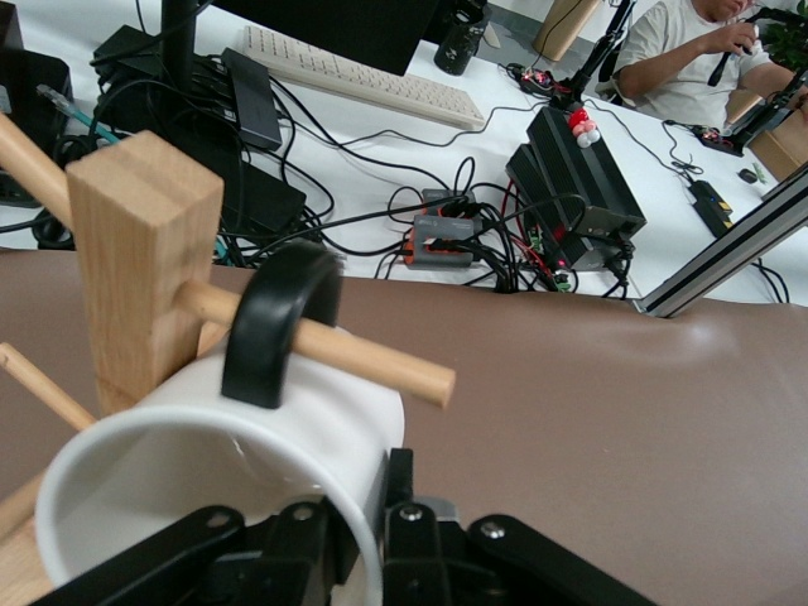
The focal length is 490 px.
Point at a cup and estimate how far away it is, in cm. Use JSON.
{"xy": [192, 448], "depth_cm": 17.9}
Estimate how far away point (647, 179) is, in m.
1.140
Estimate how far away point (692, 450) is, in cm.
65.1
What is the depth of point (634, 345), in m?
0.732
